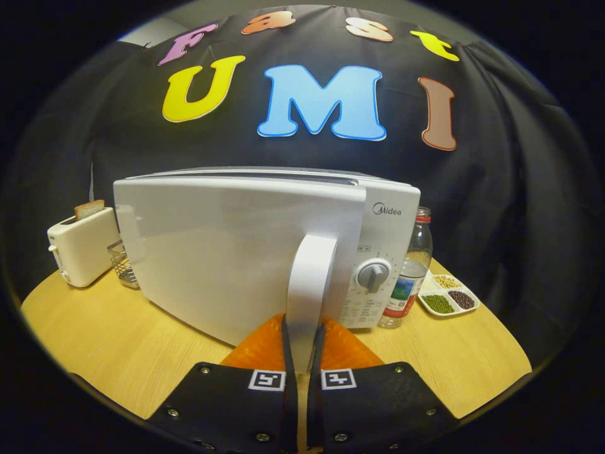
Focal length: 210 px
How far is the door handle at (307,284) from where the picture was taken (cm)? 9.8 cm
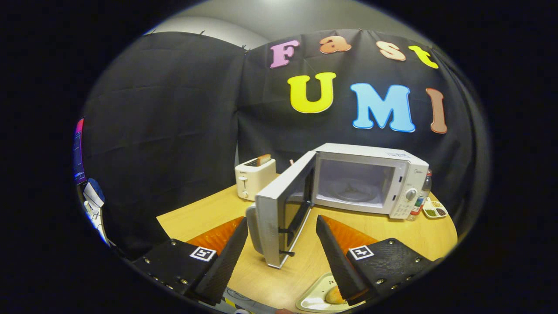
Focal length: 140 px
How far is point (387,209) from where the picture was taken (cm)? 37.1 cm
